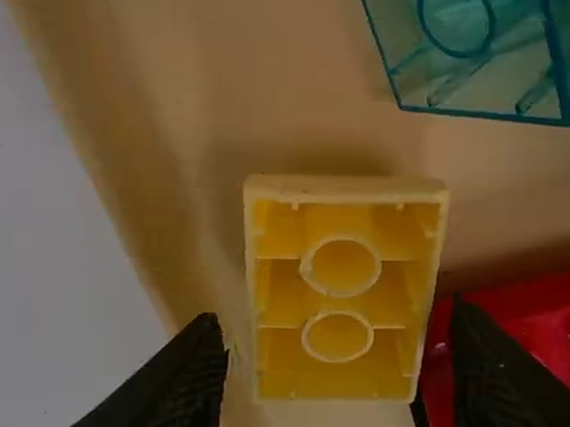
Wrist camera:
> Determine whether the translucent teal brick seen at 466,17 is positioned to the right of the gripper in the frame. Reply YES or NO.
YES
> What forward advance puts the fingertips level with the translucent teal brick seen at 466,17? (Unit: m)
About 0.005 metres.
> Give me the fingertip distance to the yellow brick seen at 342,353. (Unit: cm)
Around 0.4 centimetres to the yellow brick seen at 342,353.
